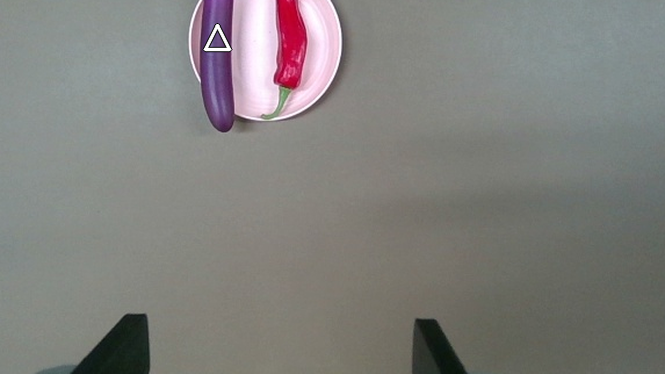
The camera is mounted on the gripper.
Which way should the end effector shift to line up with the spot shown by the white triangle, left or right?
Left.
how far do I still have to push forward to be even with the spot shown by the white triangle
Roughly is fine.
~39 centimeters.
